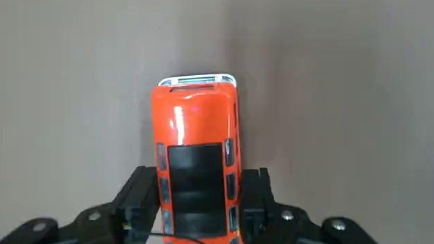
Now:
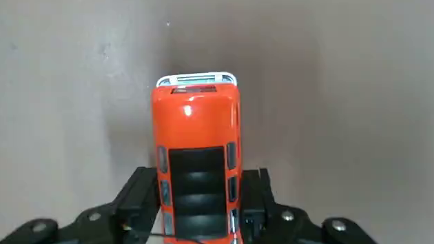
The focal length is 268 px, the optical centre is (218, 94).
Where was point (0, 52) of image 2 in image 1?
out of view
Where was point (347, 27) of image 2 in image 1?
out of view
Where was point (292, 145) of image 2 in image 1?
out of view
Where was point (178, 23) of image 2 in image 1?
out of view
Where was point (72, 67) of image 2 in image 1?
out of view
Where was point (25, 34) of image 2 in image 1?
out of view
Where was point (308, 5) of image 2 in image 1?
out of view
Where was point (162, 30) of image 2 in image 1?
out of view
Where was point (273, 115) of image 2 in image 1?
out of view
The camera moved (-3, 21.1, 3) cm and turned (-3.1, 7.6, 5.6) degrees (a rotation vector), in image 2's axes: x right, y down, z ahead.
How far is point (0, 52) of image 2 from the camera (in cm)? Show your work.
Match in image 1: out of view, so can't triangulate
Estimated depth: about 15.9 cm
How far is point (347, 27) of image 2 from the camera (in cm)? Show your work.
Match in image 1: out of view, so can't triangulate
Estimated depth: about 18.7 cm
